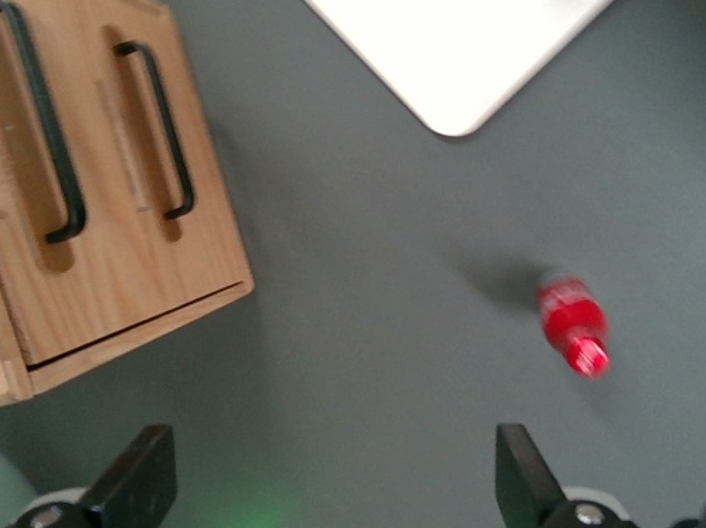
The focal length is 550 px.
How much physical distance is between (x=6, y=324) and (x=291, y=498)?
46.5 cm

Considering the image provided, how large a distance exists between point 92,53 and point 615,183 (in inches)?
19.80

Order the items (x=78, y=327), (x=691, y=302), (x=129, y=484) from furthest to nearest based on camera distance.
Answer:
(x=691, y=302) > (x=78, y=327) > (x=129, y=484)

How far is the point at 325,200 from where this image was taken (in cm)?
61.4

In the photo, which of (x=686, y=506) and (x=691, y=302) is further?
(x=686, y=506)

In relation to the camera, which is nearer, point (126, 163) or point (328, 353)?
point (126, 163)

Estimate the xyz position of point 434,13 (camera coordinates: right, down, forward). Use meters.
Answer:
(0.083, -0.256, 0.545)

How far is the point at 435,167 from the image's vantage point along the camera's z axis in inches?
22.61

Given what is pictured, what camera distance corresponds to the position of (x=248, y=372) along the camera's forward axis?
0.680 metres

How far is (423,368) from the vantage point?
61.8 centimetres

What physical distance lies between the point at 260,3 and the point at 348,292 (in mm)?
335

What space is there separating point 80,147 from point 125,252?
0.296 feet

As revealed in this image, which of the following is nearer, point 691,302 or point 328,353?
point 691,302

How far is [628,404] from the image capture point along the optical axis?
565 mm

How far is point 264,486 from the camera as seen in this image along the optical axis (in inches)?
27.68

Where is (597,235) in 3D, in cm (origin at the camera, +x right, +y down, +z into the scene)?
(24.7, -2.9, 54.4)

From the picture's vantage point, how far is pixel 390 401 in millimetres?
636

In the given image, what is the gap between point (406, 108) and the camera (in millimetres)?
571

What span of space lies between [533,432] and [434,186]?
291 millimetres

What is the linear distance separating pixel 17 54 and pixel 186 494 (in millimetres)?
577

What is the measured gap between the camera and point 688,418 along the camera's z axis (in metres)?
0.552

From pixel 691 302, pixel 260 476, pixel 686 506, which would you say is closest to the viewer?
pixel 691 302

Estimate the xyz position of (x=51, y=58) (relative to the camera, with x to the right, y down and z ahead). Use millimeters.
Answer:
(-236, -161, 425)
